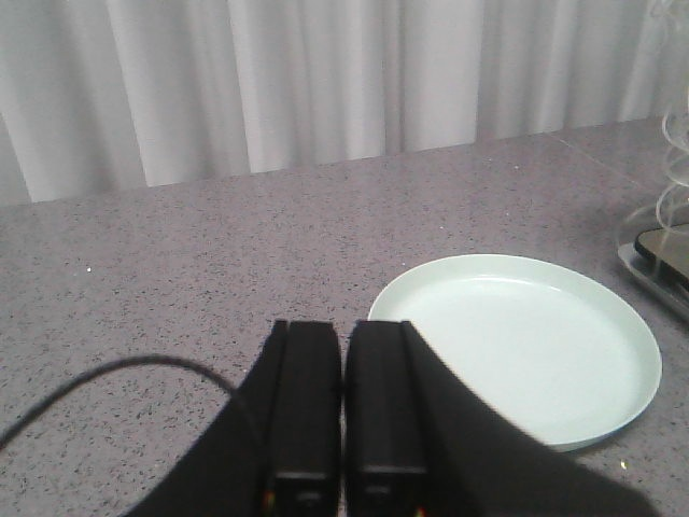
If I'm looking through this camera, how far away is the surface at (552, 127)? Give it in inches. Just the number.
29.0
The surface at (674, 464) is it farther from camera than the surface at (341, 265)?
No
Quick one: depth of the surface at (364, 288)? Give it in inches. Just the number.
17.2
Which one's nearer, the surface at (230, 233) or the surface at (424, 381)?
surface at (424, 381)
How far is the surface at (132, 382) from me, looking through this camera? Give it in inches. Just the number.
14.1
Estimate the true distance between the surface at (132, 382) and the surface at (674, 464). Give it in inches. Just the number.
12.9
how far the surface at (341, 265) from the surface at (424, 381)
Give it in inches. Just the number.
15.0
